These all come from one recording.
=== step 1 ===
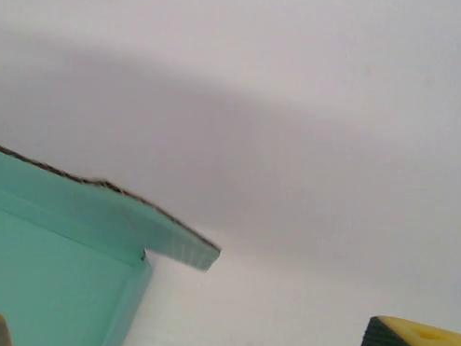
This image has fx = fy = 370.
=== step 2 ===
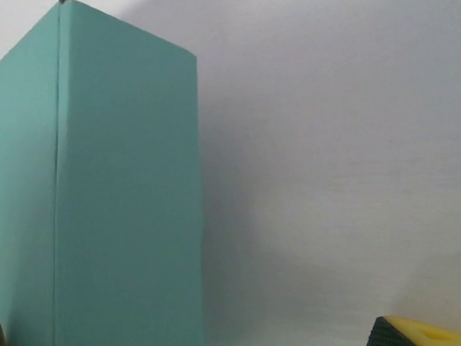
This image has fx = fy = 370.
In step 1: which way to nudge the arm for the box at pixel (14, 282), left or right left
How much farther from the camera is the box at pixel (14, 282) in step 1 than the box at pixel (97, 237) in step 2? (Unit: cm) 16.8 cm
